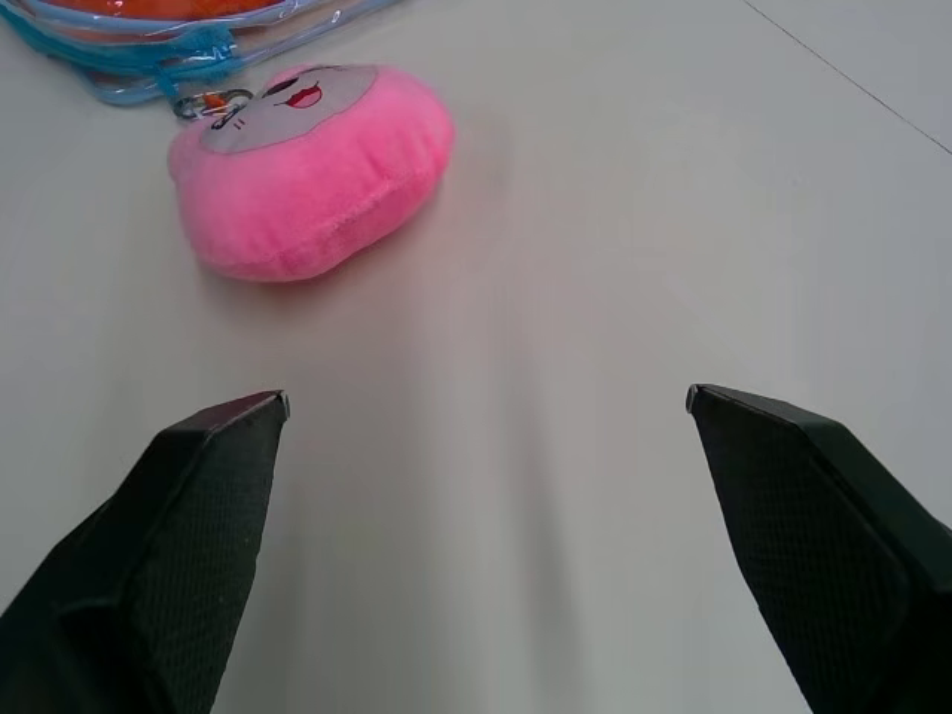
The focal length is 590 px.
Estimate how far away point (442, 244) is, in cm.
23.3
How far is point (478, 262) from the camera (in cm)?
22.9
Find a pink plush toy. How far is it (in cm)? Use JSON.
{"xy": [299, 179], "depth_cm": 18.2}
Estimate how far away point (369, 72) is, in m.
0.204
